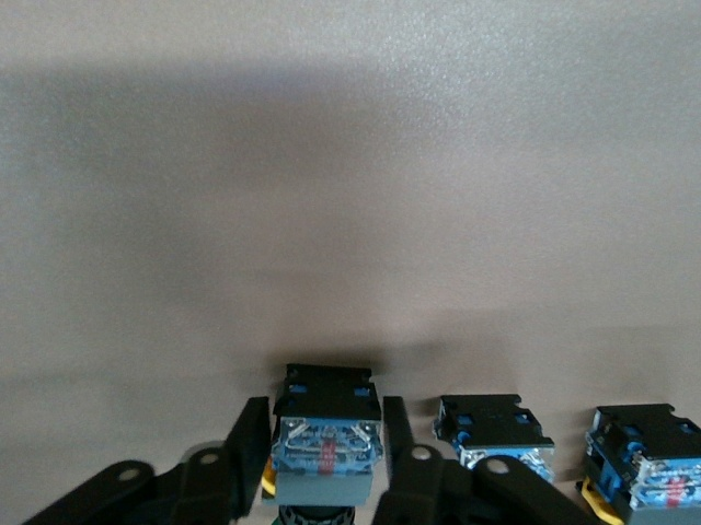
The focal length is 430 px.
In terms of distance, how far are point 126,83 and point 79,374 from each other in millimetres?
102

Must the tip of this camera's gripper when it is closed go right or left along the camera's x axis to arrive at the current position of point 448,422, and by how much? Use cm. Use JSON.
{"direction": "right", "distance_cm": 4.6}

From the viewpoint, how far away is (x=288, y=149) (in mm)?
127

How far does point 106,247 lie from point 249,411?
0.235 ft

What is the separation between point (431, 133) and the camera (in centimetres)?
12.8

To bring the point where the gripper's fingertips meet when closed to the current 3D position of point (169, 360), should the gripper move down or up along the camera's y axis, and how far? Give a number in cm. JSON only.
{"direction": "up", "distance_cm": 2.5}

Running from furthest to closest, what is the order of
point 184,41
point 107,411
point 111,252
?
point 107,411 → point 111,252 → point 184,41

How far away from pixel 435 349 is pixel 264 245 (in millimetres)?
73

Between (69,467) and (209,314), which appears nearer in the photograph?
(209,314)

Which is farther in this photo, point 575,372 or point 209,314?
point 575,372

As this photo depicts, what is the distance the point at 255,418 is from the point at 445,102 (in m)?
0.118

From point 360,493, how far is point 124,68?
0.149 meters

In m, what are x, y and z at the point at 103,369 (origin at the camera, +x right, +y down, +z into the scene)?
(-0.089, 0.038, 0.150)

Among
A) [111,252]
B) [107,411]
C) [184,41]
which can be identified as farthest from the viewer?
[107,411]

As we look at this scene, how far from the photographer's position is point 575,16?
0.390ft

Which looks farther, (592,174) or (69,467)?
(69,467)

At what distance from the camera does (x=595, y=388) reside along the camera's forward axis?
169mm

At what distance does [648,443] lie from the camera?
0.508ft

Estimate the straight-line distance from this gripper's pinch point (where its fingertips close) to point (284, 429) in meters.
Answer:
0.034

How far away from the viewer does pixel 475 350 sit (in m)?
0.158

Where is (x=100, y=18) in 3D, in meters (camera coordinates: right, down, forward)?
(-0.067, -0.065, 0.111)

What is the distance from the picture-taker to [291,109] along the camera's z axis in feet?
0.403

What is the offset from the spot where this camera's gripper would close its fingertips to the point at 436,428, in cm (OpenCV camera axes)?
(4.3, 0.4, 0.1)

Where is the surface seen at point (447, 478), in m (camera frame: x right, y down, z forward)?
(0.025, 0.056, 0.111)

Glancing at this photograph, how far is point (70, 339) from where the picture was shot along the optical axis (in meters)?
0.145

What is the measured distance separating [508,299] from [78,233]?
14.5cm

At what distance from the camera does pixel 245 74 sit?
0.119m
